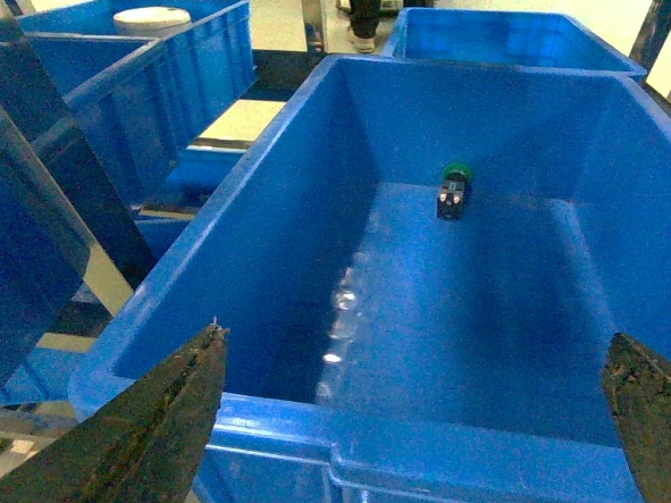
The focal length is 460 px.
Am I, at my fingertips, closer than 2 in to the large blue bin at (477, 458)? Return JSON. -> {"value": false}
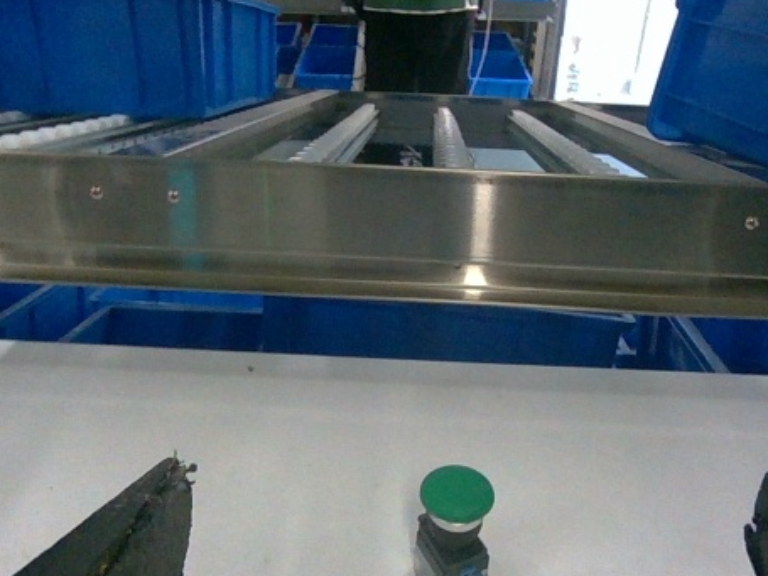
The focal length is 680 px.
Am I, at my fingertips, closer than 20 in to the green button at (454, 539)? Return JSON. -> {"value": true}
